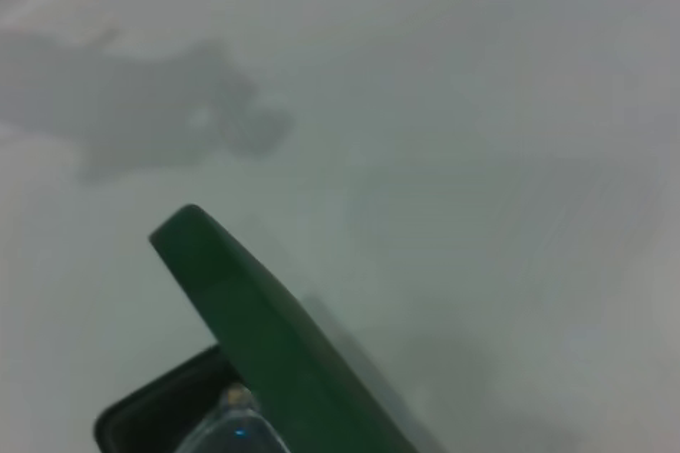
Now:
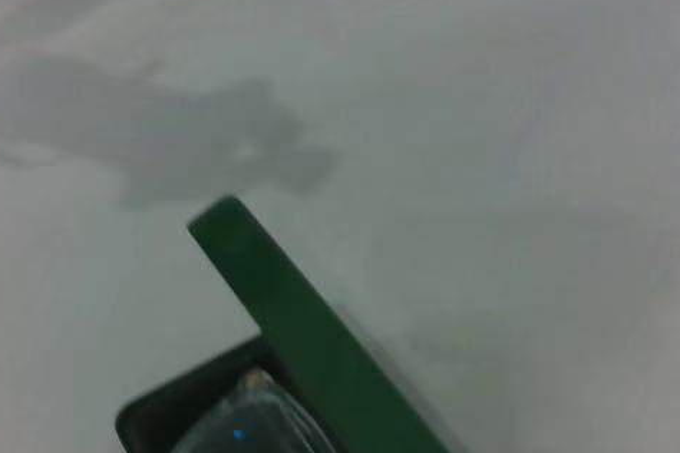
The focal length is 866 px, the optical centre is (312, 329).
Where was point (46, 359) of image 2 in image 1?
[26, 373]
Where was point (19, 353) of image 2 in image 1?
[0, 370]
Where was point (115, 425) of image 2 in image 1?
[93, 434]
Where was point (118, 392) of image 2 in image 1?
[97, 401]
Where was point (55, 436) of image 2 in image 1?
[40, 448]
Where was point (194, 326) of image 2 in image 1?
[165, 331]
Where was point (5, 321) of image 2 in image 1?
out of view
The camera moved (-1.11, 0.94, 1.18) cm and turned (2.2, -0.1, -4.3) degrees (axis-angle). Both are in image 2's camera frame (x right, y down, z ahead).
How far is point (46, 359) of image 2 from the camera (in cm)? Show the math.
In image 1: (26, 373)
Lens distortion: small
With the camera's turn undone = (26, 373) rotated by (-2.2, 0.1, 4.3) degrees = (23, 385)
Parallax in y = 385 − 359 = 26 px
Pixels from centre = 385 − 329 = 56 px
Depth = (focal length × move down − pixels from centre × move ahead) ÷ parallax = (866 × 0.94 − 56 × 1.18) ÷ 26 = (814.04 − 66.08) ÷ 26 = 747.96 ÷ 26 = 28.8 cm
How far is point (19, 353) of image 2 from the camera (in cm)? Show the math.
In image 1: (0, 370)
Lens distortion: small
With the camera's turn undone = (0, 370) rotated by (-2.2, 0.1, 4.3) degrees = (-2, 380)
Parallax in y = 380 − 353 = 27 px
Pixels from centre = 380 − 329 = 51 px
Depth = (focal length × move down − pixels from centre × move ahead) ÷ parallax = (866 × 0.94 − 51 × 1.18) ÷ 27 = (814.04 − 60.18) ÷ 27 = 753.86 ÷ 27 = 27.9 cm
